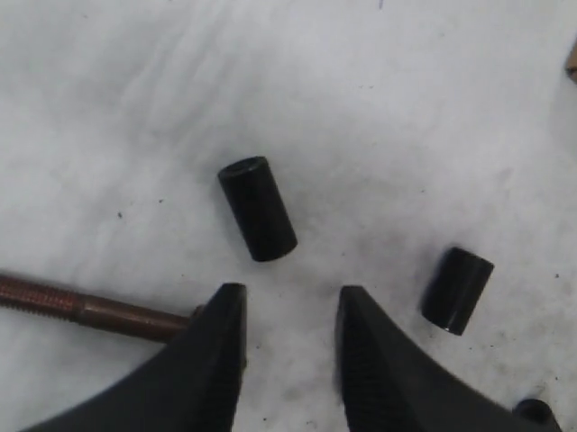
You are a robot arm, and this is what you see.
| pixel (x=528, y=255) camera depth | 21.4 centimeters |
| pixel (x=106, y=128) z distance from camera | 14.5 centimeters |
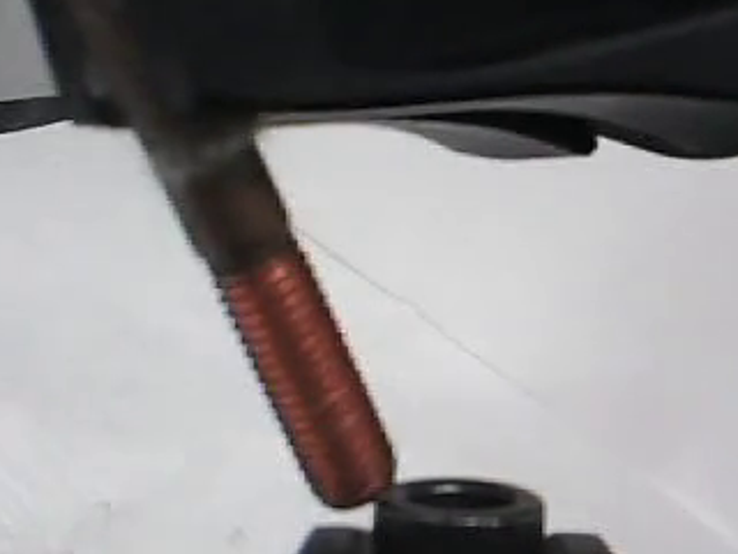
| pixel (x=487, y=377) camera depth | 80.4 centimeters |
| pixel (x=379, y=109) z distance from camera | 10.1 centimeters |
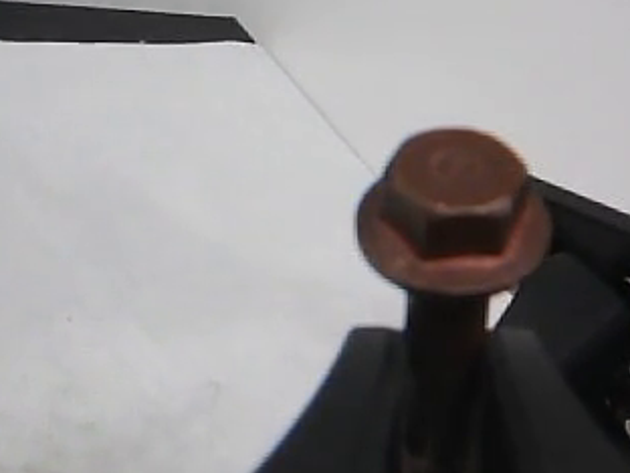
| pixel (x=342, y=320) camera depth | 72.7 centimeters |
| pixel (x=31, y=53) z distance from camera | 72.6 centimeters |
